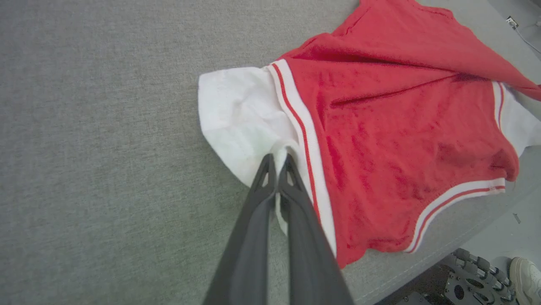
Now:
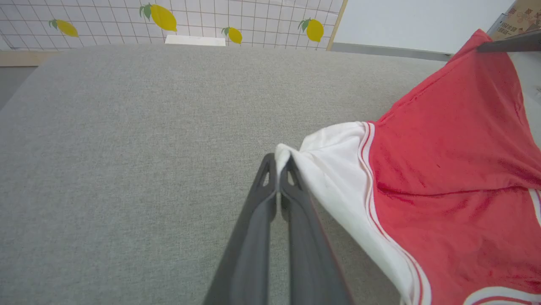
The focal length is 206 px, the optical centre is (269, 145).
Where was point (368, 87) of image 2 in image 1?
out of view
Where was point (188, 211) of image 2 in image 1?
[75, 112]
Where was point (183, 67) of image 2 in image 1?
out of view
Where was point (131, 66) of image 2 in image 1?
out of view
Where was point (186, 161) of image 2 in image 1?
[70, 49]
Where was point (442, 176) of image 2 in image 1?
[404, 72]
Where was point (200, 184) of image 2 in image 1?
[91, 78]
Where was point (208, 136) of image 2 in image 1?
[103, 17]
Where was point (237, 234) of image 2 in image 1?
on the gripper
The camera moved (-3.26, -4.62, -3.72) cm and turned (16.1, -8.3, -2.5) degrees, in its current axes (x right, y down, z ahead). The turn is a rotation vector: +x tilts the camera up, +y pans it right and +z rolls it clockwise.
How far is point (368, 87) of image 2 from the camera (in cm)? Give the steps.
Same point in image 1: out of view, so can't triangulate
Estimated depth ≈ 34.3 cm
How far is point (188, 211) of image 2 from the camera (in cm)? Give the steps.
Same point in image 1: (75, 112)
Lens distortion: too large to triangulate
Estimated depth ≈ 18.3 cm
